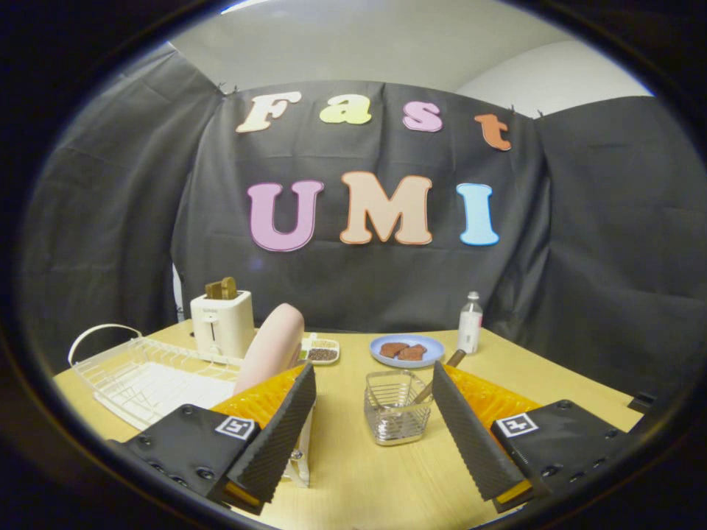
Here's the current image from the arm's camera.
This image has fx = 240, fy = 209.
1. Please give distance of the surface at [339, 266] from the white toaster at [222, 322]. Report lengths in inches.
~20.5 inches
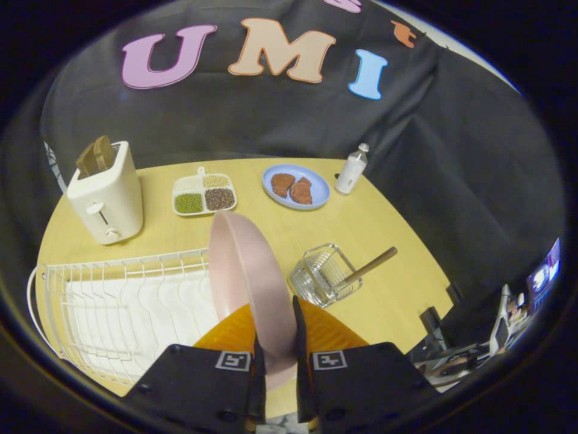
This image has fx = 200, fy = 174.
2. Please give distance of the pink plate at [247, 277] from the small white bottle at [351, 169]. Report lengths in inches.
~22.6 inches
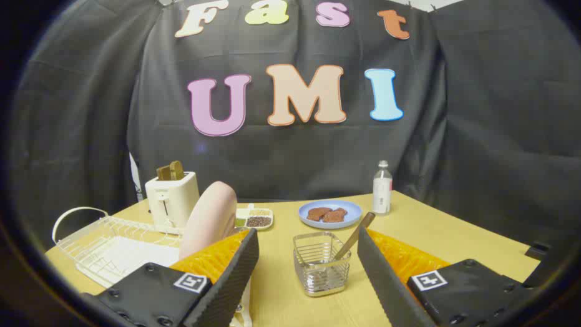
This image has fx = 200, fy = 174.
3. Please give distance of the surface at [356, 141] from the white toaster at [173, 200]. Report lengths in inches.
~31.5 inches
